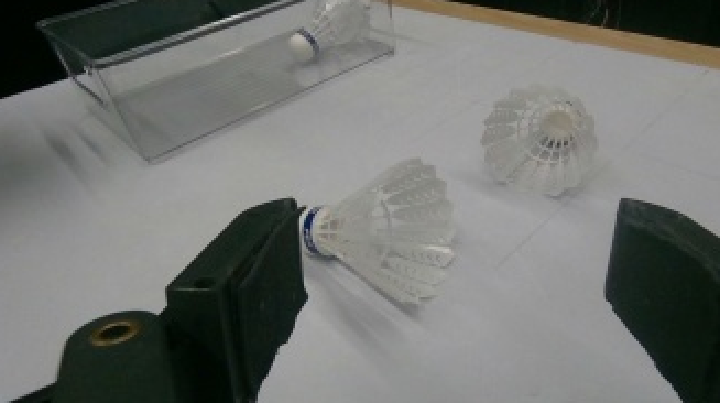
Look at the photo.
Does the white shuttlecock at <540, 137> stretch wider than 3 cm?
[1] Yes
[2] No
[1]
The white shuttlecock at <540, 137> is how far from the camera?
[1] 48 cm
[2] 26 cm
[2]
